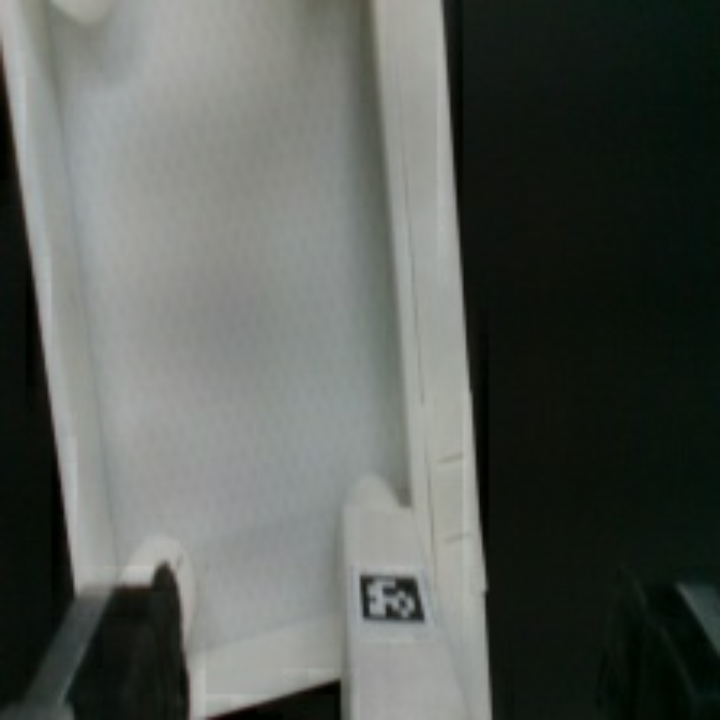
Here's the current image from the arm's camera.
From the look of it, point (570, 448) is 25.4 cm from the camera.
Point (91, 194) is at a depth of 22.8 cm.
The camera sees point (621, 297) at a depth of 25.0 cm.
Going straight from point (216, 290) to point (91, 194) covers 5.9 cm.
